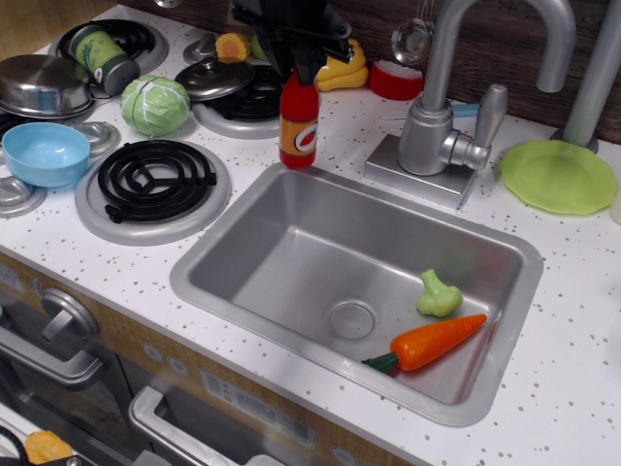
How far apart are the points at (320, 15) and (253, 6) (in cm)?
5.1
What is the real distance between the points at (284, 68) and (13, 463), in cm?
33.8
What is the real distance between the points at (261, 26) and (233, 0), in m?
0.027
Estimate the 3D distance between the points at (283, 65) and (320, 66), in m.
0.030
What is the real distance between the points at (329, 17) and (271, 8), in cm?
4.1
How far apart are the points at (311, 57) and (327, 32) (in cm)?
2.7
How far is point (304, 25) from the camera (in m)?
0.414
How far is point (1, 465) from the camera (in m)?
0.271
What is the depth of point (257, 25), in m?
0.438
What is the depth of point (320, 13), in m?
0.416
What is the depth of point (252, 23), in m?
0.449
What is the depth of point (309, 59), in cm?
43.3
